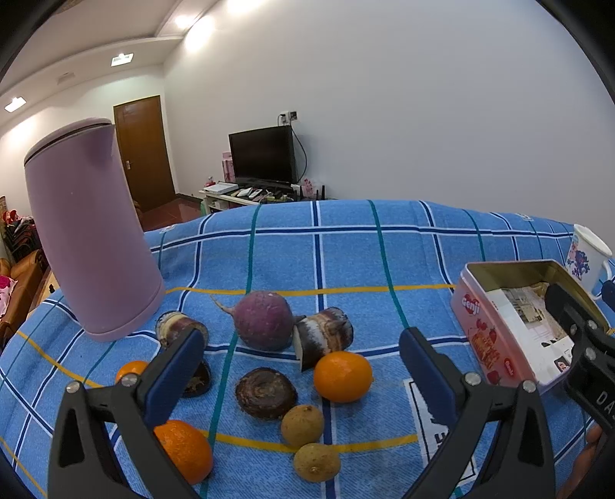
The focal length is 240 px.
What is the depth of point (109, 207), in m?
0.169
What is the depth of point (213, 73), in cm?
184.2
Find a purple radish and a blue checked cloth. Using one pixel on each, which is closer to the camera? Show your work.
Purple radish: pixel (263, 319), depth ≈ 16.6 cm
Blue checked cloth: pixel (351, 250), depth ≈ 27.1 cm
Comparison: 16.6 < 27.1
Closer to the camera: purple radish
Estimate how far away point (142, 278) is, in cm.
22.2
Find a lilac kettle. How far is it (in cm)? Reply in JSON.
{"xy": [101, 260], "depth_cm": 17.0}
